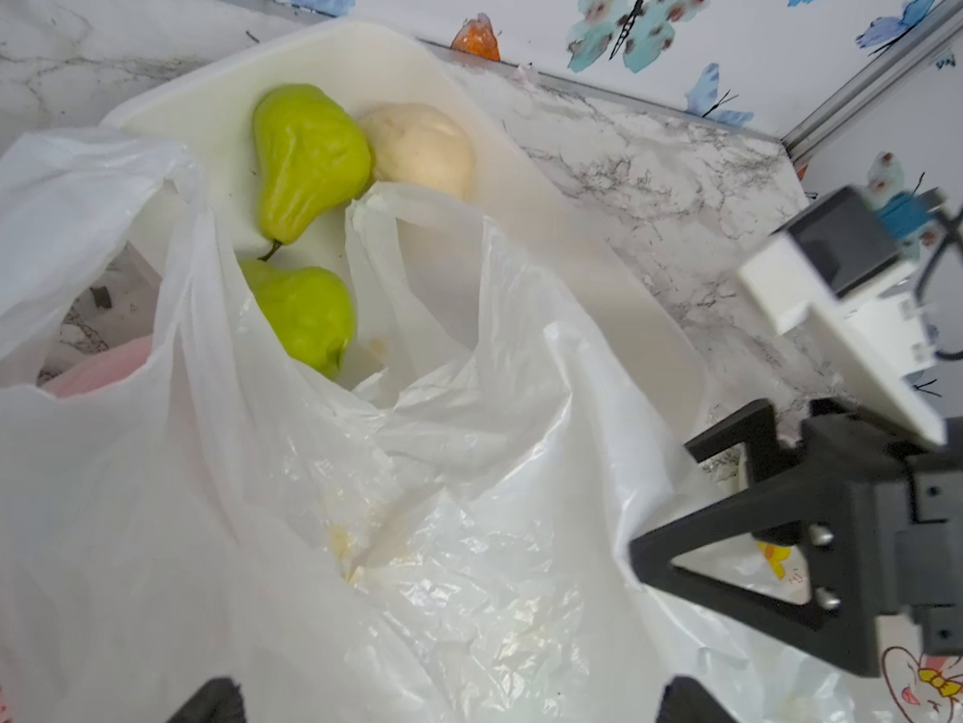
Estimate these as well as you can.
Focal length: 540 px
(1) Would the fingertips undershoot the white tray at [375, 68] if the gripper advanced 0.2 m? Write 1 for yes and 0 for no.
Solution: 1
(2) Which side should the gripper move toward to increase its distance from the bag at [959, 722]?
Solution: Left.
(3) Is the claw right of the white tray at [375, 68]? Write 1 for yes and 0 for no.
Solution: 1
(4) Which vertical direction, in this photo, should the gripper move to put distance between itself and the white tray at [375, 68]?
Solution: Down.
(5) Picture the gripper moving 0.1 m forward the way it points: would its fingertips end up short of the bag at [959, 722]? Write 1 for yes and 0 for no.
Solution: 1
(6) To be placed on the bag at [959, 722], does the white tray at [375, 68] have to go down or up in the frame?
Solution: Down.
